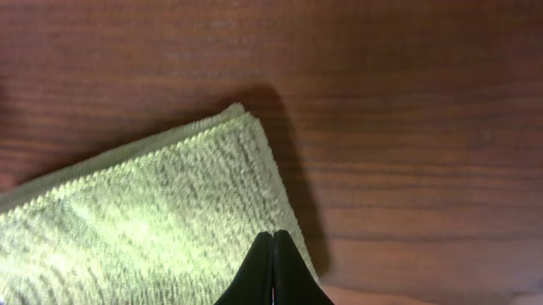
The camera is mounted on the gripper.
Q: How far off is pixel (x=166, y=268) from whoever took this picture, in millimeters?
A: 155 mm
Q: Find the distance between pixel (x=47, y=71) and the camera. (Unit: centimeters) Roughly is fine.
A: 14 cm
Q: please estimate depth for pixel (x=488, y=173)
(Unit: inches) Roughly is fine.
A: 5 in
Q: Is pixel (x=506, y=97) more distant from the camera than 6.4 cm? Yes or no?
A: yes
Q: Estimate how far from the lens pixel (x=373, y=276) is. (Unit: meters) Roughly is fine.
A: 0.14 m
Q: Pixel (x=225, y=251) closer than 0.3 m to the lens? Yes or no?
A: yes
